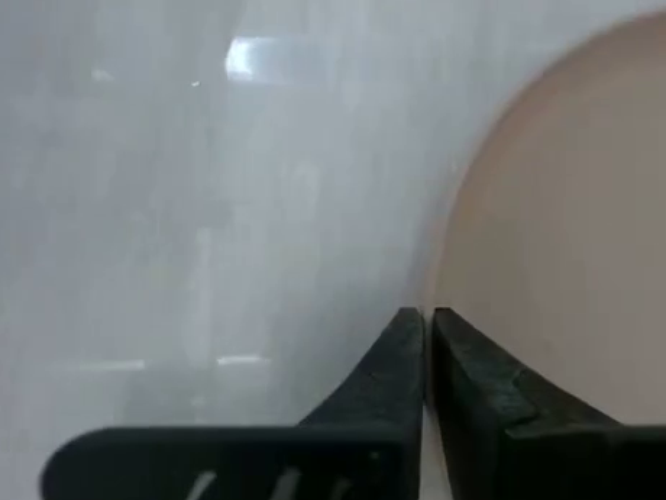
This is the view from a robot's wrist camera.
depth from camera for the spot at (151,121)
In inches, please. The spot at (151,121) appears at a camera distance of 5.0 in.
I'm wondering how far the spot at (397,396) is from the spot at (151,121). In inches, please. Measured in 3D, the distance from the spot at (151,121) to the spot at (397,396) is 3.9 in.
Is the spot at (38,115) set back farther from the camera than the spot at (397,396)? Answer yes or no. Yes
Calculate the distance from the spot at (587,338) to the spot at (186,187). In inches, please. The spot at (587,338) and the spot at (186,187) sit about 4.5 in from each other.
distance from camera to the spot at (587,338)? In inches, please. The camera's distance to the spot at (587,338) comes out to 4.8 in.
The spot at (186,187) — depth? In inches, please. Looking through the camera, the spot at (186,187) is about 4.9 in away.
